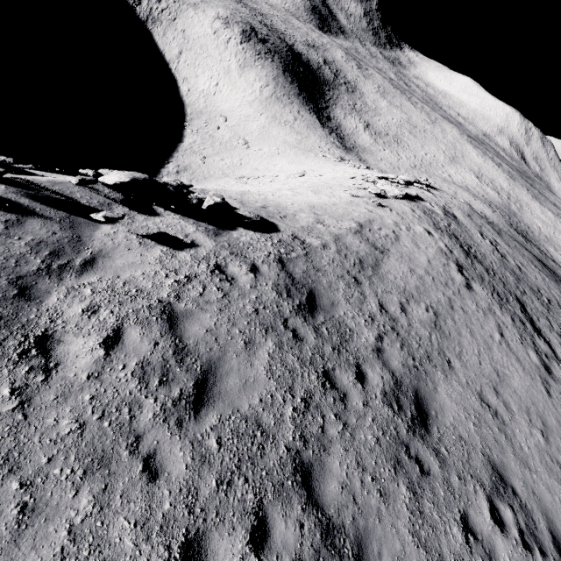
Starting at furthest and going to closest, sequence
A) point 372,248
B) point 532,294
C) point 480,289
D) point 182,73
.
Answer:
1. point 182,73
2. point 532,294
3. point 480,289
4. point 372,248

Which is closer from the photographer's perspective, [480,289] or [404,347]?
[404,347]

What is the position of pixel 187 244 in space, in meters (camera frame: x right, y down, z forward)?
(-2.79, -1.09, 8.38)

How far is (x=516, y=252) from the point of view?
23.5 m

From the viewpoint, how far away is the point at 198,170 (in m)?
44.5

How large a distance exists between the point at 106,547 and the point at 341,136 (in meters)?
77.9

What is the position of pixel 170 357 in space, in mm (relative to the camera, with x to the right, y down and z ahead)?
(-2180, 1520, 5559)

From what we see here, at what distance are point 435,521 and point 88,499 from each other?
6.41m

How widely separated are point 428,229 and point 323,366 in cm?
1480

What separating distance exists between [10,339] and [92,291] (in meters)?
1.59

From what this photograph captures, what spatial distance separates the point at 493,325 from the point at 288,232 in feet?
33.5

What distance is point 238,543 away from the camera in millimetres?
4219

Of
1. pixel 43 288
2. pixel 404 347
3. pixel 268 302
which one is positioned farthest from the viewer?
pixel 404 347

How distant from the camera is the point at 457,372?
928 centimetres

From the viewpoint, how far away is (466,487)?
21.6 ft

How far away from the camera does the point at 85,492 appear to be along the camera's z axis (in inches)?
152

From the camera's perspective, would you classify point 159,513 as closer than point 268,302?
Yes

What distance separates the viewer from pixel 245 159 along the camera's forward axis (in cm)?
5000

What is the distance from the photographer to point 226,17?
66.8m

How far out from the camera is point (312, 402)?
6.27 m

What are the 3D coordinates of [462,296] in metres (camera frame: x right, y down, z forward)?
(8.62, 0.77, 13.29)

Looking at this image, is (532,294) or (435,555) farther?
(532,294)

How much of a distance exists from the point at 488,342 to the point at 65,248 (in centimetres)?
1495
